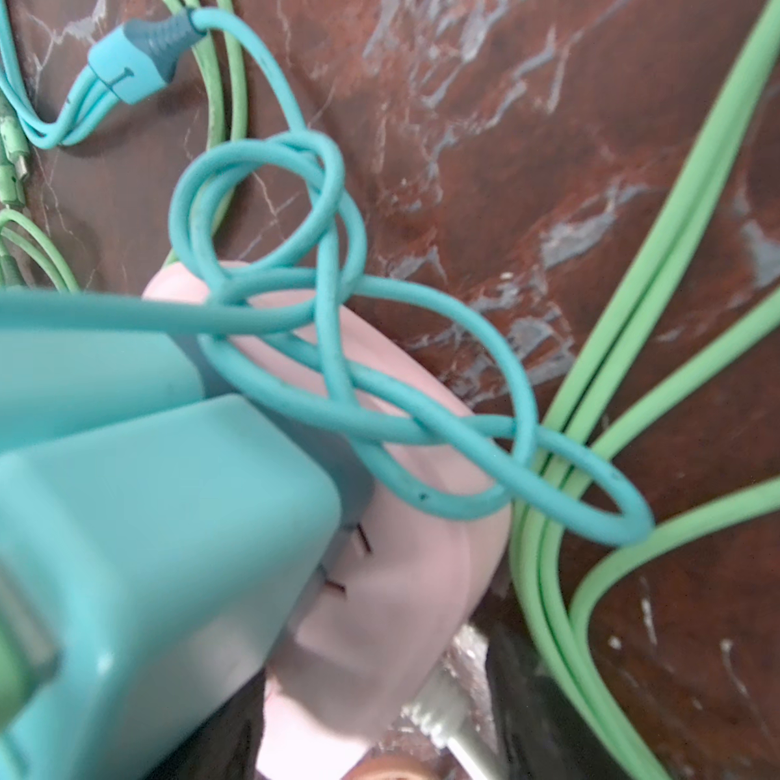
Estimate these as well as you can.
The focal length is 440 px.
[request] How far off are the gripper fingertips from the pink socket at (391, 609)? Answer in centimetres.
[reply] 2 cm
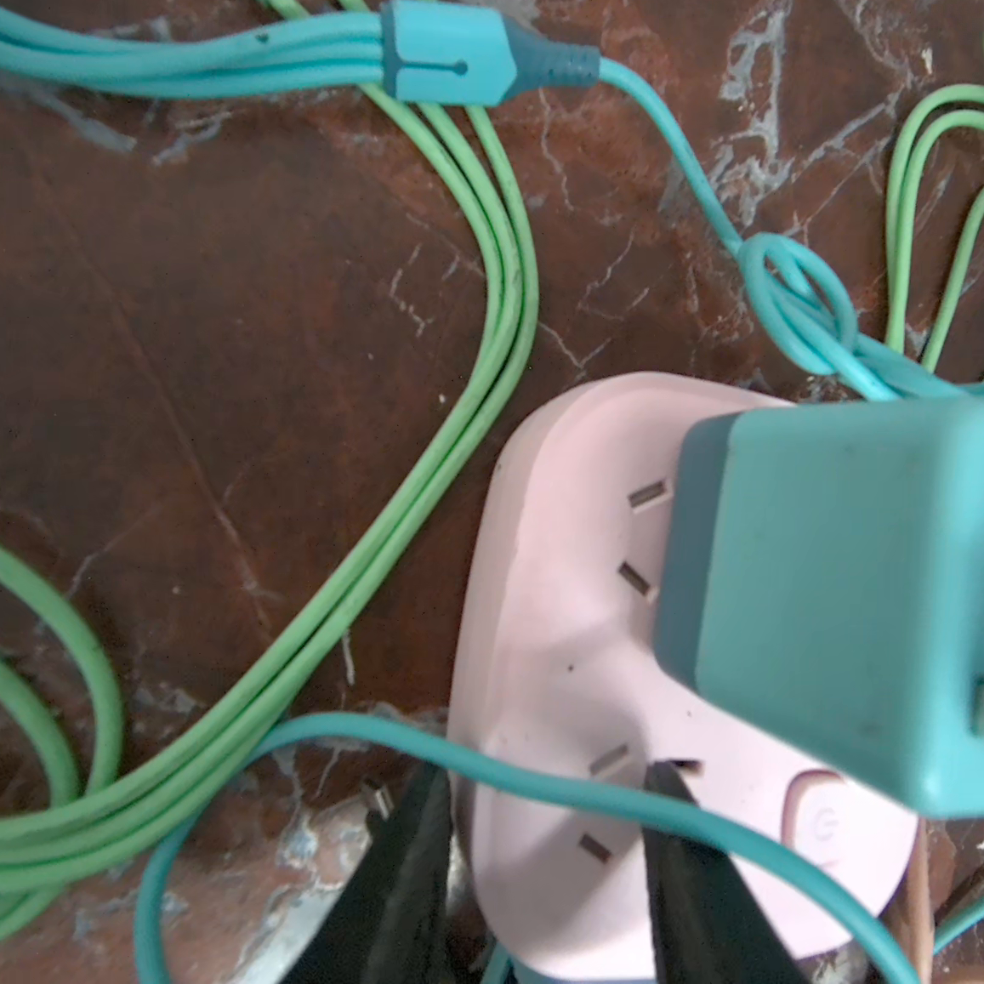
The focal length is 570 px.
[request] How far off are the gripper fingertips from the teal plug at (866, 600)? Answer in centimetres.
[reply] 6 cm
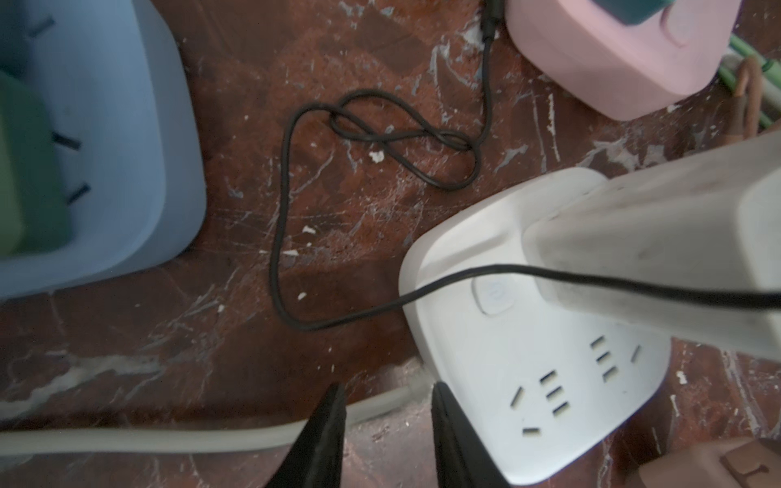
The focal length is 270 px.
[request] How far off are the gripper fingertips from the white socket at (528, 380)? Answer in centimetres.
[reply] 5 cm
